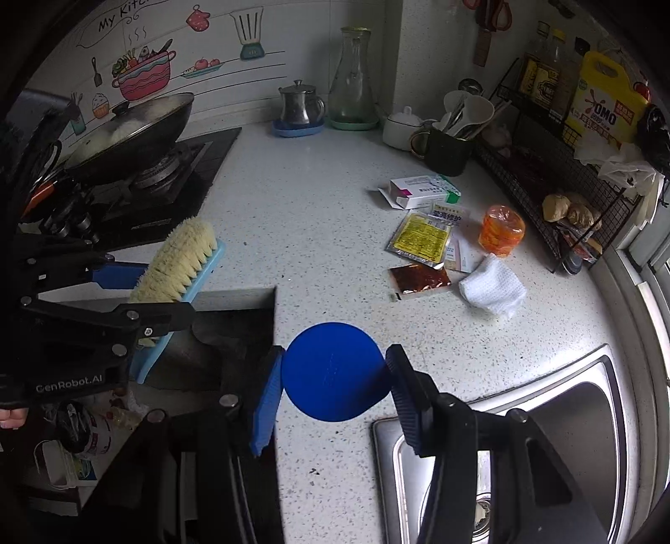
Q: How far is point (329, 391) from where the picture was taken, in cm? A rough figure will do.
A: 9
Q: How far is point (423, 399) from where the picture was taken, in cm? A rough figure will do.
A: 7
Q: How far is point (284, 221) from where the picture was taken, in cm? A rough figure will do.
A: 34
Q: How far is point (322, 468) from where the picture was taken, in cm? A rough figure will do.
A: 18
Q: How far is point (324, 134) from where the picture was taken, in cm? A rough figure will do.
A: 51
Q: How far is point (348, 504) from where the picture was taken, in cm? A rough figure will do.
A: 16
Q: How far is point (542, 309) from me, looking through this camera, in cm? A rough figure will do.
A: 27
